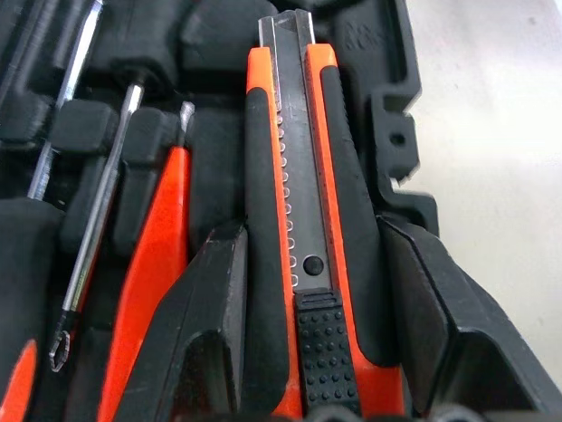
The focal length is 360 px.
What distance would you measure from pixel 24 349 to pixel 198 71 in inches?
3.85

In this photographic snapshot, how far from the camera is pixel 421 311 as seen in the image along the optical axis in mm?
67

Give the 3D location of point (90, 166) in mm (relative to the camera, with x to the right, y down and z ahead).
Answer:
(-57, -13, 107)

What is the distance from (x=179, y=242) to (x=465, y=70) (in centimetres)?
13.8

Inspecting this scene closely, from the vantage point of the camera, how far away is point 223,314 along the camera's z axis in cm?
6.1

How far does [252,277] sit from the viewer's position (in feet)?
0.27

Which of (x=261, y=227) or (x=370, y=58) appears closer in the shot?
(x=261, y=227)

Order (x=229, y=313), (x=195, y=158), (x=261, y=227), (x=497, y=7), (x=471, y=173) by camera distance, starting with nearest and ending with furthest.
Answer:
1. (x=229, y=313)
2. (x=261, y=227)
3. (x=195, y=158)
4. (x=471, y=173)
5. (x=497, y=7)

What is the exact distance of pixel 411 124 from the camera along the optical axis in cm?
11.4

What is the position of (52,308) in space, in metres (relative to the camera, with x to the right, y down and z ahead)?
(-0.063, 0.027, 0.098)

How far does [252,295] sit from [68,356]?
0.05 meters

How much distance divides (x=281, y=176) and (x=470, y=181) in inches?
3.08

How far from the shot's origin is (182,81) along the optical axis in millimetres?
129

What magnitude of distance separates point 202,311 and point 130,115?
8.0 cm

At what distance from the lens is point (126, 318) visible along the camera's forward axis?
9.2cm

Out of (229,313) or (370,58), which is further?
(370,58)

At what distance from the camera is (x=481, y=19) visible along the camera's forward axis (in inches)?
6.48

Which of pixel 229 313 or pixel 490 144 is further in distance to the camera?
pixel 490 144

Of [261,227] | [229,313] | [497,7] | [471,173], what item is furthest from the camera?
[497,7]

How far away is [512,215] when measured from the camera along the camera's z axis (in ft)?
0.42

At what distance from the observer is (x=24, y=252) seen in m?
0.09

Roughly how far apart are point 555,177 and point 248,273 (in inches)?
4.93

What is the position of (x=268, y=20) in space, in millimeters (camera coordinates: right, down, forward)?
(-5, -69, 130)
